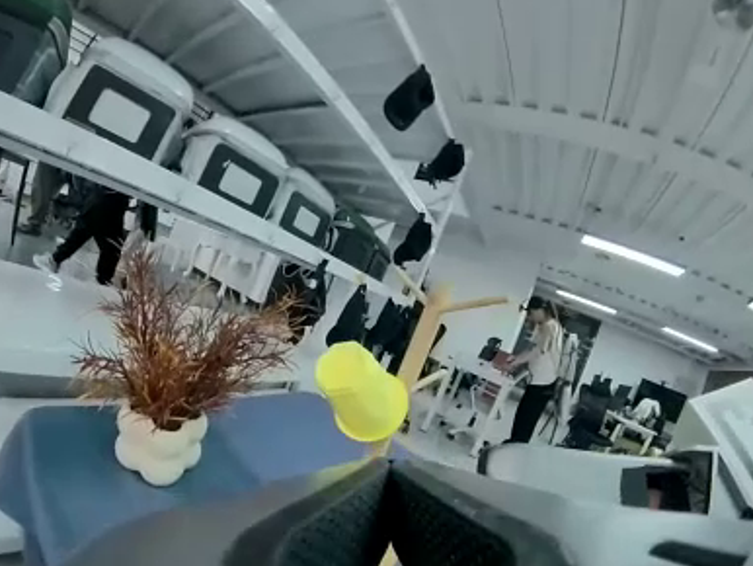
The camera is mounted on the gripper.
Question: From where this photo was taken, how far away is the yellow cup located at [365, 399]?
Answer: approx. 22.3 cm

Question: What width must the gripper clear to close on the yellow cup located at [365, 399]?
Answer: approx. 5.5 cm

